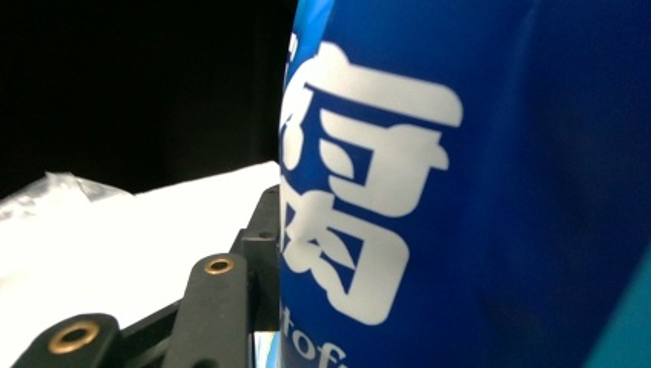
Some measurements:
In camera coordinates, the point at [29, 305] has a depth of 31 cm.
From the lens, the point at [142, 296] is about 34 cm away.
Relative to the camera, the point at [122, 220] sits at a depth of 43 cm.
distance from the point at [122, 220] to the point at [29, 305] is roughly 14 cm
